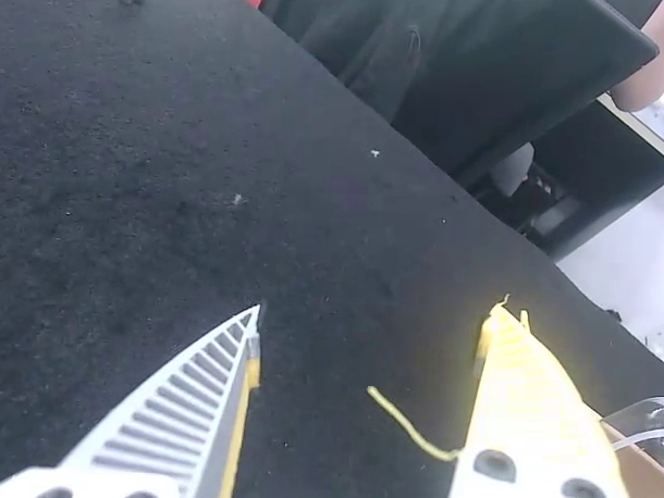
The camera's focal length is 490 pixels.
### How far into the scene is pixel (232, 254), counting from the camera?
24.6 centimetres

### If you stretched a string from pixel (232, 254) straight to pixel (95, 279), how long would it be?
6.6 centimetres

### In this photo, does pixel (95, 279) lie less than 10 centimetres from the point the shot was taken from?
no

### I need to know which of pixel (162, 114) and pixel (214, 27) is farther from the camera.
pixel (214, 27)

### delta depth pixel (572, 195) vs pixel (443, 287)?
126.7 centimetres

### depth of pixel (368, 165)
36.9 centimetres

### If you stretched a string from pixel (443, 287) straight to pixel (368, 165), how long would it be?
10.9 centimetres

